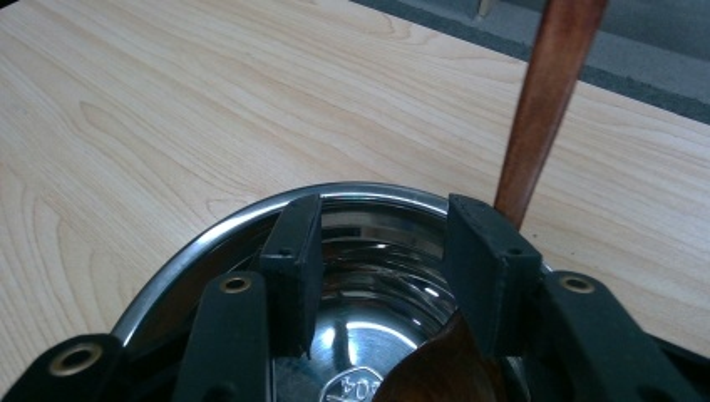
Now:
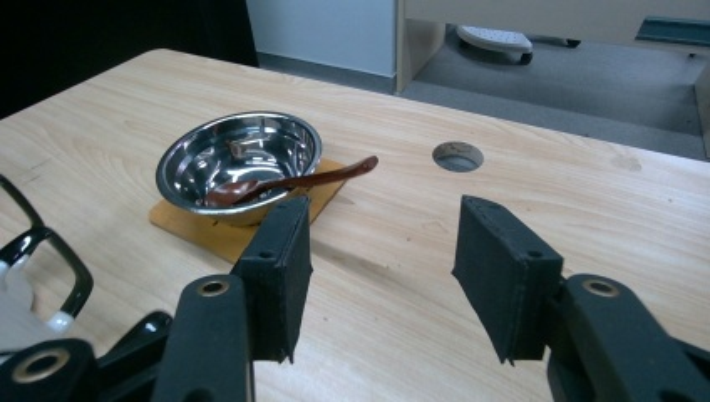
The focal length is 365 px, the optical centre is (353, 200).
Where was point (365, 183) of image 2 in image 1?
out of view
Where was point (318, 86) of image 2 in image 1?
[466, 54]
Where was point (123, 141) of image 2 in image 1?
[67, 159]
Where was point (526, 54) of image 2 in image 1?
out of view
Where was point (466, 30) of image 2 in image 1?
out of view
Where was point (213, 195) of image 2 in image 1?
out of view
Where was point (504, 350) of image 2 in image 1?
on the gripper
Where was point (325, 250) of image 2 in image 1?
out of view
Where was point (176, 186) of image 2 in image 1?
out of view
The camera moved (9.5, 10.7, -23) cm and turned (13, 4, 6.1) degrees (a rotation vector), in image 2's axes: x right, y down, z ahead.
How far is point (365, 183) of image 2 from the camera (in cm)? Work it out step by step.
In image 1: out of view, so can't triangulate
Depth by eye ≈ 34.2 cm
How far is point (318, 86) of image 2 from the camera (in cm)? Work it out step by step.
In image 1: (466, 54)
Lens distortion: small
With the camera's turn undone = (466, 54) rotated by (-13, -4, -6.1) degrees = (422, 136)
Parallax in x = 422 − 318 = 104 px
Pixels from centre = 422 − 353 = 69 px
Depth = (focal length × move right − pixels from centre × move ahead) / parallax = (365 × 9.5 − 69 × (-23)) / 104 = (3467.5 − (-1587)) / 104 = 5054.5 / 104 = 48.6 cm
